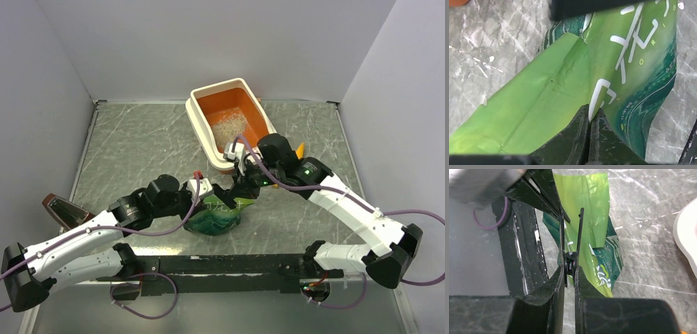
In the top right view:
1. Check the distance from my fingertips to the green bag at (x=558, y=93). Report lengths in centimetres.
approximately 4.0 cm
